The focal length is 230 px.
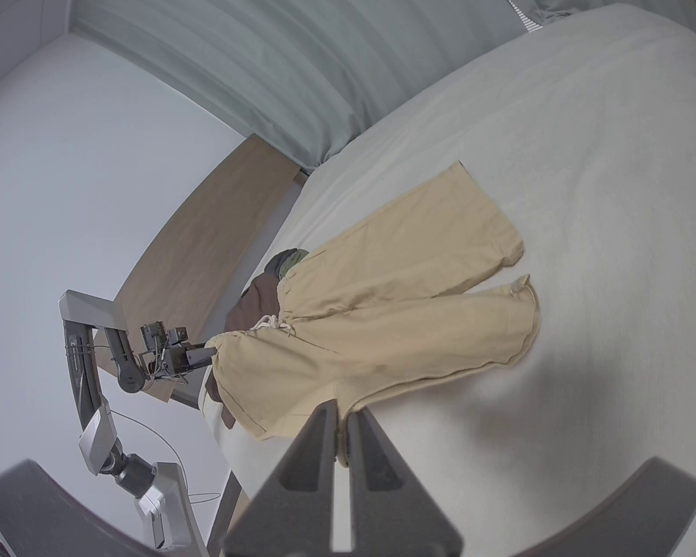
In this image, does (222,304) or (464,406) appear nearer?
(464,406)

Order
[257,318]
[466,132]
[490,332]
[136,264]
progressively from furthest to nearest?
[136,264]
[257,318]
[466,132]
[490,332]

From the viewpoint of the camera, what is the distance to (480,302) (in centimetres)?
18.6

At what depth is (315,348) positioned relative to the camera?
0.31 metres

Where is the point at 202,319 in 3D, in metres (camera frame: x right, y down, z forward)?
(-0.634, 0.179, 0.873)

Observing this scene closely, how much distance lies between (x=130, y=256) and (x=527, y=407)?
1.27m

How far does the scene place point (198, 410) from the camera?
0.77 meters

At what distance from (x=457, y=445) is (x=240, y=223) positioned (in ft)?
3.98

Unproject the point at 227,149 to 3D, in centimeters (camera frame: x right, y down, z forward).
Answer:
(-72.1, -78.2, 116.2)

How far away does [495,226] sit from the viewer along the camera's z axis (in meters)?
0.23

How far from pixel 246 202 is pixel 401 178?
3.108ft

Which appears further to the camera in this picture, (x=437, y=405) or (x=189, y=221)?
(x=189, y=221)

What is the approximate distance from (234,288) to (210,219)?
14.24 inches

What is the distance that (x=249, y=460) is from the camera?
329 mm

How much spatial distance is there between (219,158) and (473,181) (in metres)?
1.36

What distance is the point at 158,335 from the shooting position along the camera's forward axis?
1.265 feet

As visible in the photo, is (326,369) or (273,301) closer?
(326,369)

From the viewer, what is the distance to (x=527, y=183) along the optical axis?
0.23m

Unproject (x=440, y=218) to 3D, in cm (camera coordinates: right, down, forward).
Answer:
(13.2, -8.6, 30.9)

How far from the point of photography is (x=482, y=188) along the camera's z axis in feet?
0.94

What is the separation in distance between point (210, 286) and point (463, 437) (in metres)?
1.06

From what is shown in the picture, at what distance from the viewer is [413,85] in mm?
858

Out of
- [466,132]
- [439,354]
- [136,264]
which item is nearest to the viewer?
[439,354]
